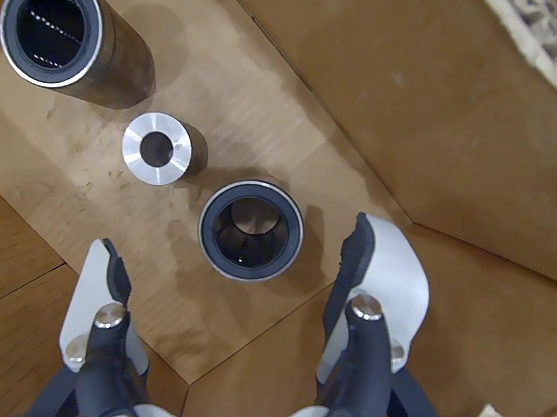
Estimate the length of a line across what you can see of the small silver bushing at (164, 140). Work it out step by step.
Real size ≈ 3.6 cm
Opposite edges: (164, 113), (164, 184)
Size in the image = 184 − 113 = 71 px
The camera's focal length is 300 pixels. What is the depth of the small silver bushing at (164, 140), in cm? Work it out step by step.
Depth = focal length × real size / size in the image = 300 × 3.6 / 71 = 15.2 cm
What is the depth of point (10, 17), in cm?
12.9
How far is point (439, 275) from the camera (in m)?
0.146
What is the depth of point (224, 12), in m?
0.182
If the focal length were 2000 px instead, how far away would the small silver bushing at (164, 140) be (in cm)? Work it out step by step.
Depth = focal length × real size / size in the image = 2000 × 3.6 / 71 = 101.4 cm
